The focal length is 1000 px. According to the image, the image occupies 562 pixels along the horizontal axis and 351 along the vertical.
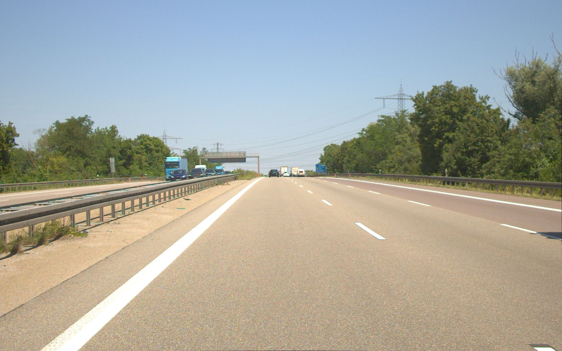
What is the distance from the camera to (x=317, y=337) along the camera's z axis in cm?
876

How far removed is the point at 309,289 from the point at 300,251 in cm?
512

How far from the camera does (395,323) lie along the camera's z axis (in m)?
9.52

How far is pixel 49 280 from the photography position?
12.9m

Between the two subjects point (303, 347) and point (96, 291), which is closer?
point (303, 347)

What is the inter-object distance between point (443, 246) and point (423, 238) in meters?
1.91

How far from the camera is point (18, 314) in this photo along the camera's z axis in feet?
32.9

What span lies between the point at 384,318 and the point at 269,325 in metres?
1.27

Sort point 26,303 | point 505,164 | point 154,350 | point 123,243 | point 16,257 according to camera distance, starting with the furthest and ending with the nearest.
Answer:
1. point 505,164
2. point 123,243
3. point 16,257
4. point 26,303
5. point 154,350

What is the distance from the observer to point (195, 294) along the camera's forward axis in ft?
37.8

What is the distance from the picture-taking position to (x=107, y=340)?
847 cm

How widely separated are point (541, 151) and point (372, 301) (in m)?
56.5

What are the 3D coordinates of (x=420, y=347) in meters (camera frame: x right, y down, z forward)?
(1.18, 1.46, 8.38)

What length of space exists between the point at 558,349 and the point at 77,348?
4.03 m

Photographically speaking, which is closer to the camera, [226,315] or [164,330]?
[164,330]

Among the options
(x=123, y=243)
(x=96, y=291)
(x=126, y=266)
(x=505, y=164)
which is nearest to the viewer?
(x=96, y=291)

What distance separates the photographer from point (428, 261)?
624 inches

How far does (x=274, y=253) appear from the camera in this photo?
16891 millimetres

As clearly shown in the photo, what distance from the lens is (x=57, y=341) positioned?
27.8ft

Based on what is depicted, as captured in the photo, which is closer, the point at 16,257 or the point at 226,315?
the point at 226,315

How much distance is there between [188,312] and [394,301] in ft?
7.85

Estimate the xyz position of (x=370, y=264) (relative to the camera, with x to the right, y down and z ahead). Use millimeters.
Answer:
(1378, 1391, 15117)

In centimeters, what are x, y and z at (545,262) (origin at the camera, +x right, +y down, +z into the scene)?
(420, 142, 1579)
